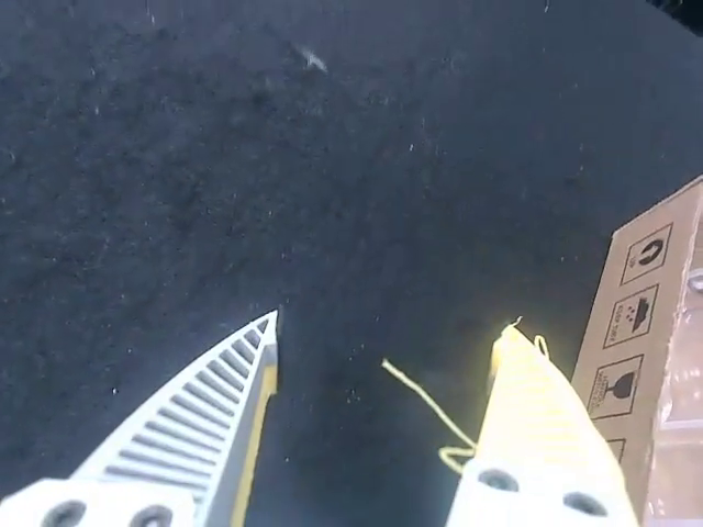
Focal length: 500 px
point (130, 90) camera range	0.214 m
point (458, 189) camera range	0.231 m
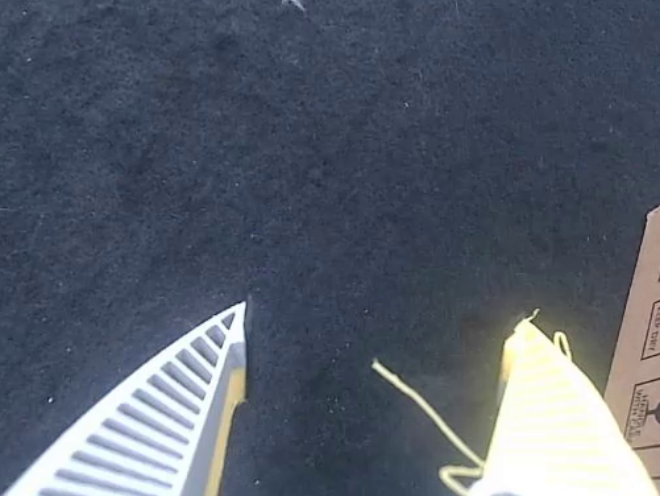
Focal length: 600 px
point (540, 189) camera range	0.232 m
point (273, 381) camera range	0.179 m
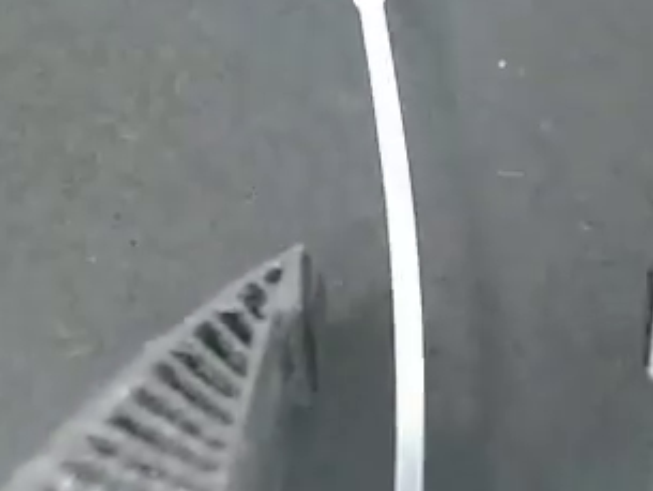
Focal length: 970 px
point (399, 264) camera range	0.150 m
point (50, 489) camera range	0.095 m
